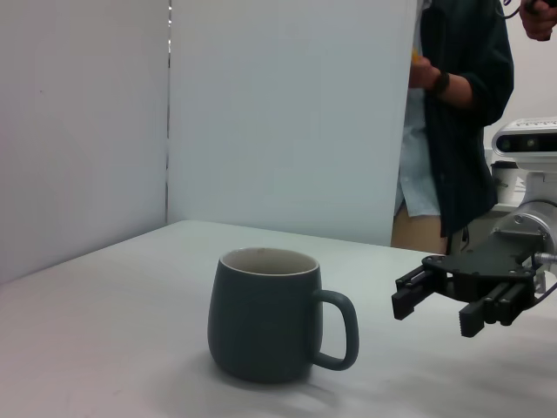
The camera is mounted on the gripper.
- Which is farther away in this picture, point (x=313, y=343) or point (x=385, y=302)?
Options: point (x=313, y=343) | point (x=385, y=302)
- point (x=385, y=302)
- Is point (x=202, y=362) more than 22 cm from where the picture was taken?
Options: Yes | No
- Yes
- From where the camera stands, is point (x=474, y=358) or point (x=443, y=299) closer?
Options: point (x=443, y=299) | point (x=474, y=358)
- point (x=474, y=358)
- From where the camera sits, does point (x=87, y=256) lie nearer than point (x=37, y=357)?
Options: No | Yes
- No
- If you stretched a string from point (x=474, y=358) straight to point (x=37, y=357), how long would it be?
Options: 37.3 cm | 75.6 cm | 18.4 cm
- 37.3 cm
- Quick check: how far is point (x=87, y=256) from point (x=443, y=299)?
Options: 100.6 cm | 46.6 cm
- 46.6 cm
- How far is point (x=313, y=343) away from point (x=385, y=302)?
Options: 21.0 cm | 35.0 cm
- 21.0 cm
